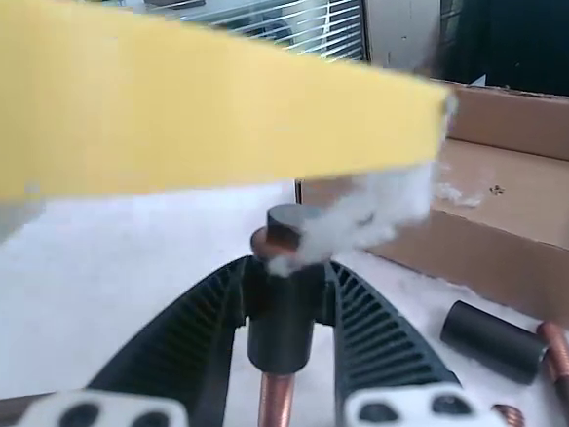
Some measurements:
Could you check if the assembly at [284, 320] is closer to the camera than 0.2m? yes
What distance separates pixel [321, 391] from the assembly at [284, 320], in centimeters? 6.5cm
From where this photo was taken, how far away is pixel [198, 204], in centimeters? 28.8cm
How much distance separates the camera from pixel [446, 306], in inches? 7.8in
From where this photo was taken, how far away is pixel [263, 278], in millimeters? 121mm
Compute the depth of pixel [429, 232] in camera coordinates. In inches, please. 7.9in
